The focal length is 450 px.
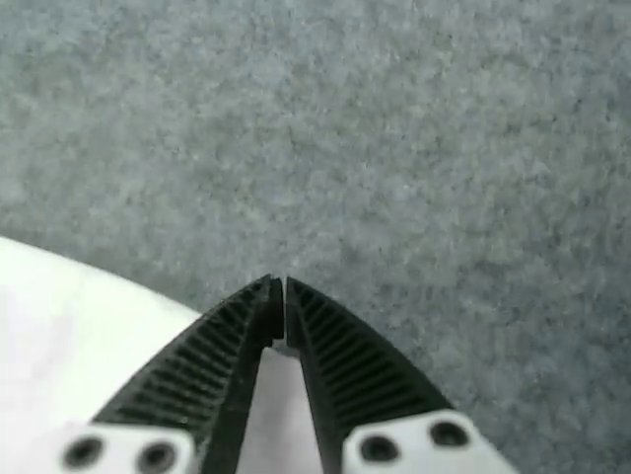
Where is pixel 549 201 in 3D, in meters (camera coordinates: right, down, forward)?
(0.070, -0.009, 0.132)

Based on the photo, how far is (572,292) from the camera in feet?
0.429

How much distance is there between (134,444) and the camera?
7.2cm

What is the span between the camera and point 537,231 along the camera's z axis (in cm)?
13.2

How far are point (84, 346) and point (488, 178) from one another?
12.8 centimetres

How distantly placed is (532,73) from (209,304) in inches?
4.65

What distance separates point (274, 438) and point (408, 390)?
59 millimetres

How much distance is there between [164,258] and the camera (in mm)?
136

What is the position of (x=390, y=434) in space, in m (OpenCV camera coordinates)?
(0.014, 0.034, 0.075)

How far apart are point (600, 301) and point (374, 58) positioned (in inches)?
3.83

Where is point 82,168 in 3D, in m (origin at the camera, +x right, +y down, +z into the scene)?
(-0.069, -0.019, 0.138)

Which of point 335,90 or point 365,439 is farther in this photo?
point 335,90

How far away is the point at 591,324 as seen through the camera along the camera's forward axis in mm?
131

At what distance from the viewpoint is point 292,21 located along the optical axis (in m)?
0.136

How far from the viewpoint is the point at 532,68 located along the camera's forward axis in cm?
13.2

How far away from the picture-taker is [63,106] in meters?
0.138

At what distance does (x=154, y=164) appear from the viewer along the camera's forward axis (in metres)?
0.137

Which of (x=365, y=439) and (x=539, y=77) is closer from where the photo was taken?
(x=365, y=439)

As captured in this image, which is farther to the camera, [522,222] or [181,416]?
[522,222]

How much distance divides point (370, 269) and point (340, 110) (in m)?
0.048

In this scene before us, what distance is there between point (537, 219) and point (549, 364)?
4.2 centimetres
